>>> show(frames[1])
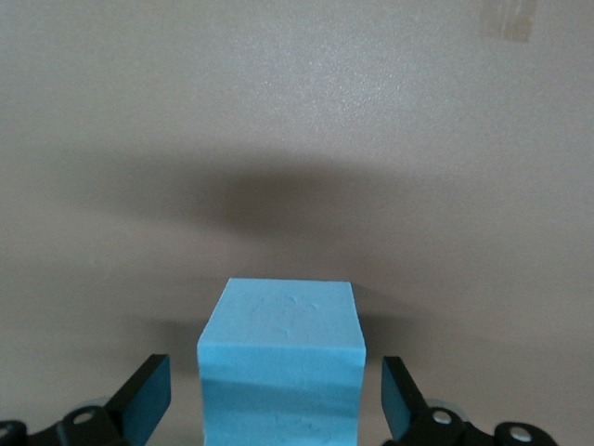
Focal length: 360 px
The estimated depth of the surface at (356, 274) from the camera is 18.4 cm.
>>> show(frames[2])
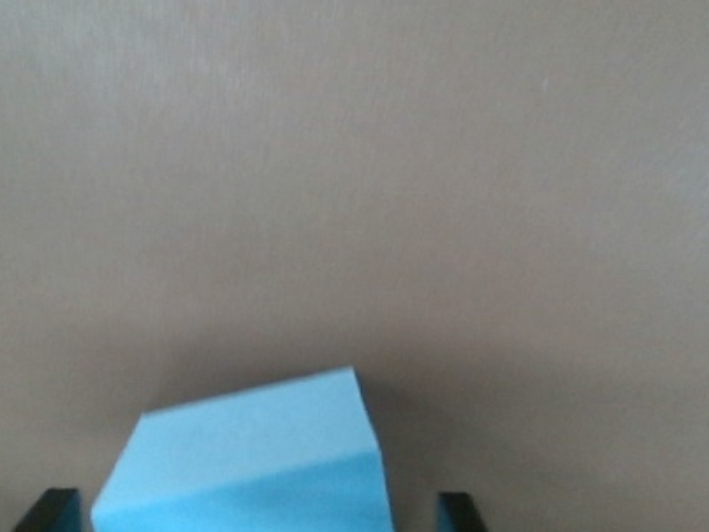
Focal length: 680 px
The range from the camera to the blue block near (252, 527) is 13.8 cm.
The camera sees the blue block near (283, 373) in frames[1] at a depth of 12.9 cm.
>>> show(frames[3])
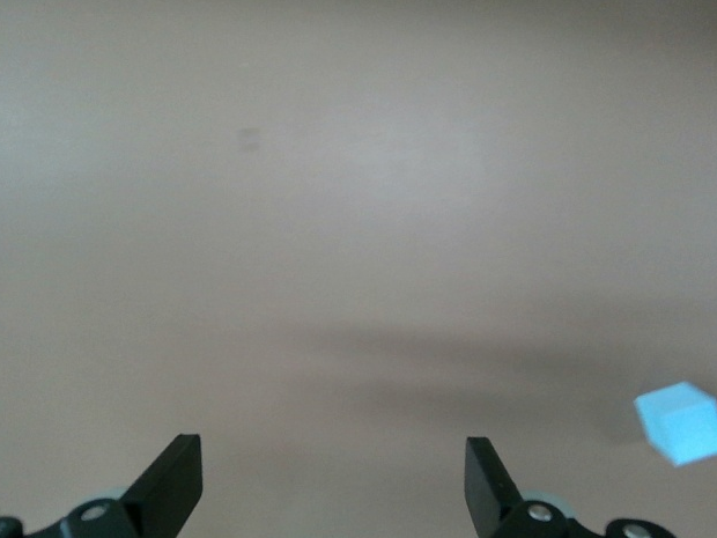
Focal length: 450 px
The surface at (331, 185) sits 56.7 cm from the camera.
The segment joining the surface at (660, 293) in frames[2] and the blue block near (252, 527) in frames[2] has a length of 13.1 cm.
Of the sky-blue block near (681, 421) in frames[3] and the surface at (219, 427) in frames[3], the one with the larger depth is the surface at (219, 427) in frames[3].
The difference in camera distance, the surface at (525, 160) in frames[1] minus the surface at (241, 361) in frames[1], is 3.9 cm.
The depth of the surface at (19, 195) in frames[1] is 17.5 cm.
